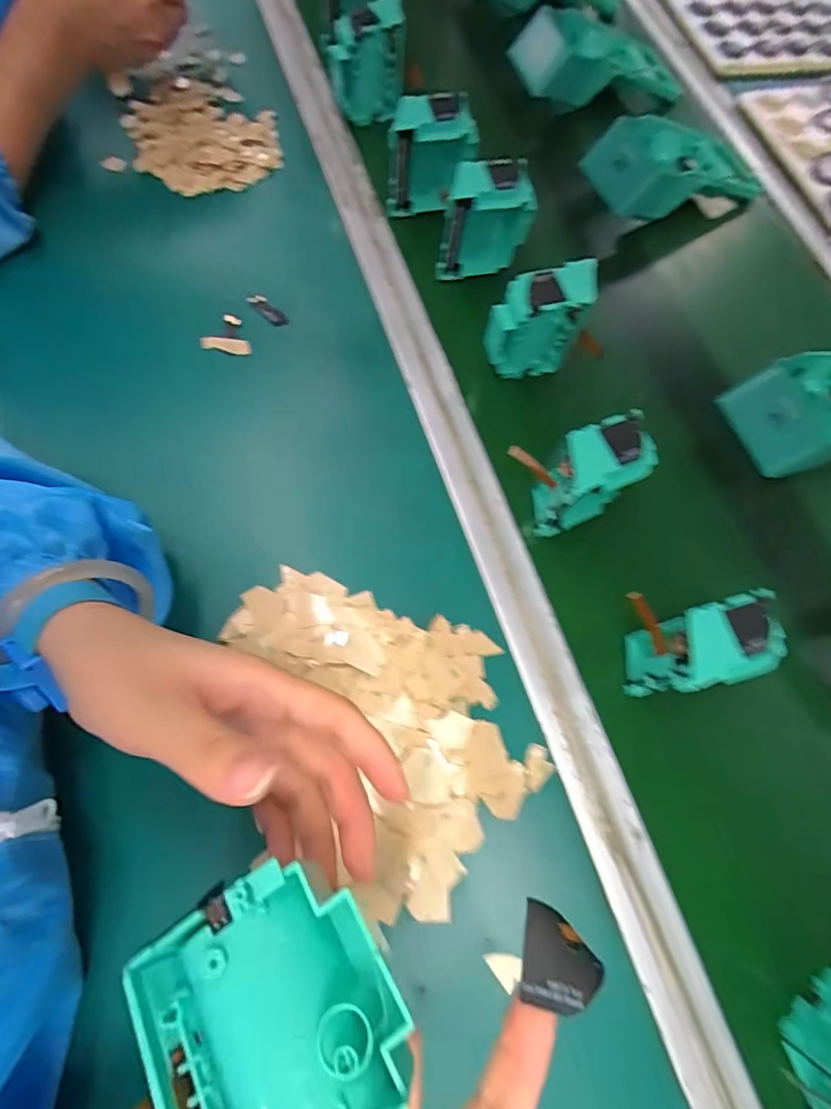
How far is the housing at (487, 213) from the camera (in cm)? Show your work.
Edges: (486, 160), (486, 275)
True size ~ 9.7 cm
Apparent size = 275 - 160 = 115 px
Focal length ~ 490 px
Depth = focal length * true size / apparent size = 490 * 9.7 / 115 = 41.3 cm
